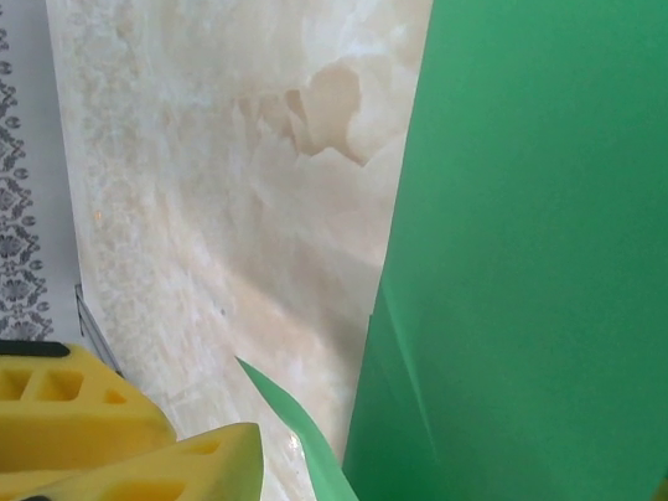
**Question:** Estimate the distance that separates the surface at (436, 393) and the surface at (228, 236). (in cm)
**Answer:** ~12.8cm

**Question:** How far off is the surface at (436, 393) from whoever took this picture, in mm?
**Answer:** ~121mm

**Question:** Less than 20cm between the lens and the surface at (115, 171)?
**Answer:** no

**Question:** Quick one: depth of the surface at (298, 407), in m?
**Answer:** ~0.183m

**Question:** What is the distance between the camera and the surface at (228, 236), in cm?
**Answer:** ~21.8cm

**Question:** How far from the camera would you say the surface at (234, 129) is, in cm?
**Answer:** ~19.8cm

